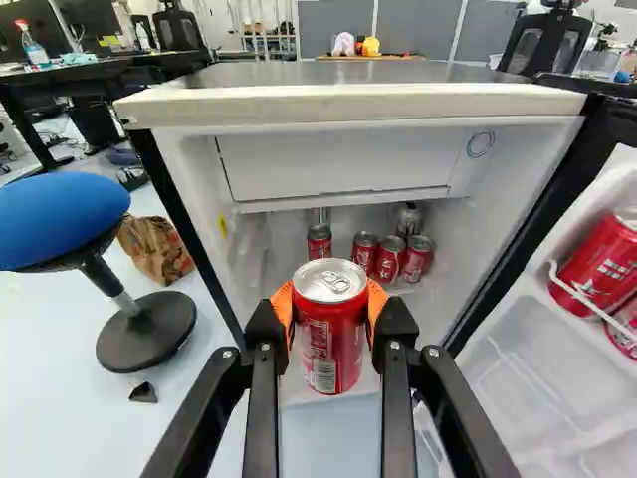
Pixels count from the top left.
To grasp the smooth metal lid near (325,281), what opening width is needed? A rough figure will do. Write numbers in words.
Answer: two inches
Given the fridge near (257,151) and the brown paper bag near (149,239), return the one farther from the camera.
Answer: the brown paper bag
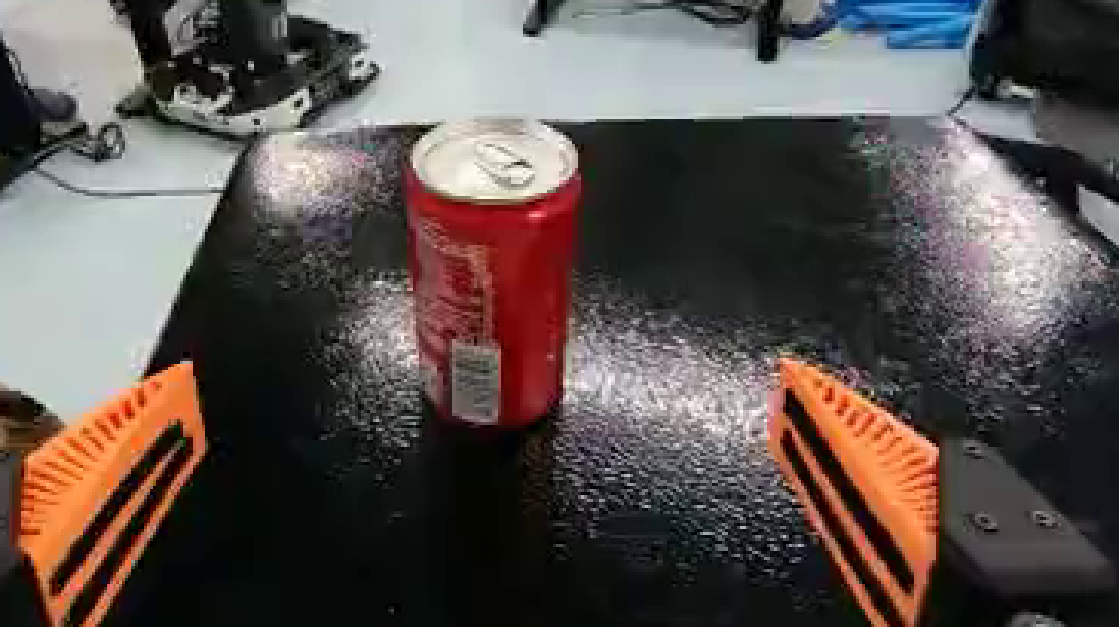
To grasp the red can near (493,185), what opening width is needed? A rough figure will do. Write numbers in words.
Answer: two inches
